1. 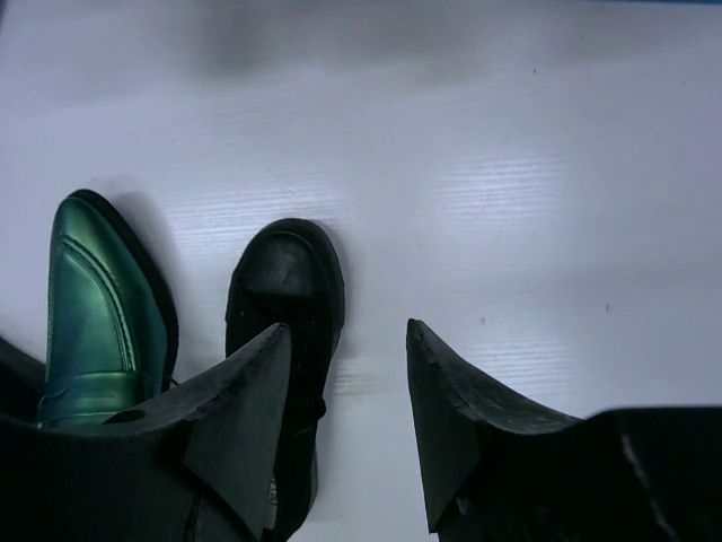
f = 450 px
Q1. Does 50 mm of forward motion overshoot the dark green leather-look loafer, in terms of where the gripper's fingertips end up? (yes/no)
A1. no

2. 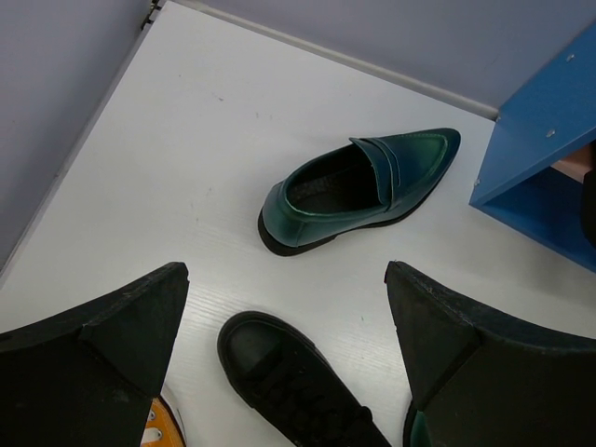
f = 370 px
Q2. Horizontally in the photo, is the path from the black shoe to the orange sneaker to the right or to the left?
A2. left

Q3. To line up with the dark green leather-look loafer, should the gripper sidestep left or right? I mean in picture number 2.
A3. right

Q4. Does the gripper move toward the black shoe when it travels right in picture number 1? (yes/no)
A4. no

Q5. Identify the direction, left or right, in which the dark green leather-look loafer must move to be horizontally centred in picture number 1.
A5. right

